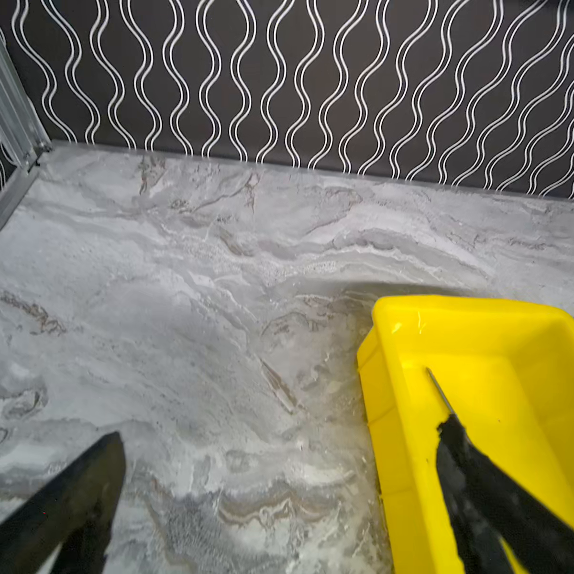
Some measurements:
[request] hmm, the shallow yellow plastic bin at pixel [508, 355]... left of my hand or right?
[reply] right
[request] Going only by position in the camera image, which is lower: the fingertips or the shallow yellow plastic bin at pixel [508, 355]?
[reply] the fingertips
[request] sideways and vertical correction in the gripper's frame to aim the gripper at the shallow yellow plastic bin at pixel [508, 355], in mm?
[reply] right by 224 mm, down by 124 mm
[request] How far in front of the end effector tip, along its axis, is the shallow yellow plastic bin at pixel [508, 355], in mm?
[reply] approx. 191 mm
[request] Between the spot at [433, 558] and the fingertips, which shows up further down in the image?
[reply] the spot at [433, 558]
